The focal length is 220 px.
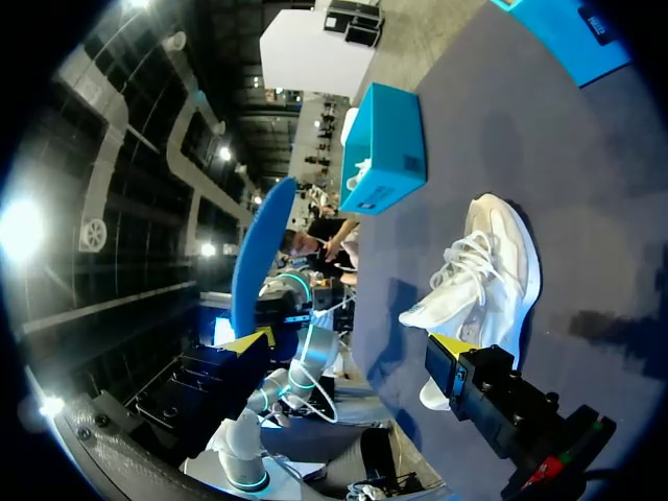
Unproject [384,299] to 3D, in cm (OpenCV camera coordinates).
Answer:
(11.6, 13.6, 68.9)

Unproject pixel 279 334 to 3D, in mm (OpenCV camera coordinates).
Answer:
(-112, 126, 328)

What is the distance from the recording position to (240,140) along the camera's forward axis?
652.1cm

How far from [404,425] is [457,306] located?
471 millimetres

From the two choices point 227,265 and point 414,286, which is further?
point 227,265

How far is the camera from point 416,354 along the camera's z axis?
458mm

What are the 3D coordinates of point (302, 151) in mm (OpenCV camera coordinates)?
(-1555, -3526, 6689)

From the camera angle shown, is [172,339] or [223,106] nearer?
[172,339]

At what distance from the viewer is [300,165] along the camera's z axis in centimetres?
686.9

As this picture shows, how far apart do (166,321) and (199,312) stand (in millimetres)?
1584

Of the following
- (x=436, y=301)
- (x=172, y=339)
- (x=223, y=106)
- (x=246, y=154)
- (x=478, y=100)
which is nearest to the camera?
(x=436, y=301)

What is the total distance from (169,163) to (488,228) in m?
6.26

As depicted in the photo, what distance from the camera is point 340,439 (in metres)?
1.83

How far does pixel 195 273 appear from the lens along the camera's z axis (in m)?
5.68

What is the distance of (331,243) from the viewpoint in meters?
1.45

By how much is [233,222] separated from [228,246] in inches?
35.14

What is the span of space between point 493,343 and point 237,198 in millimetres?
8326

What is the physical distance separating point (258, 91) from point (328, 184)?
13.209 ft

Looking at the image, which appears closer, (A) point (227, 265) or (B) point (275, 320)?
(B) point (275, 320)

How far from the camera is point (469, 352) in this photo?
0.07m

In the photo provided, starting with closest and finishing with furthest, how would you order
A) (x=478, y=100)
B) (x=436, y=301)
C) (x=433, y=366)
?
(x=433, y=366)
(x=436, y=301)
(x=478, y=100)

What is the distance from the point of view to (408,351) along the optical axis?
499 millimetres

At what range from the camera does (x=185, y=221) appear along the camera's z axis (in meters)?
4.96
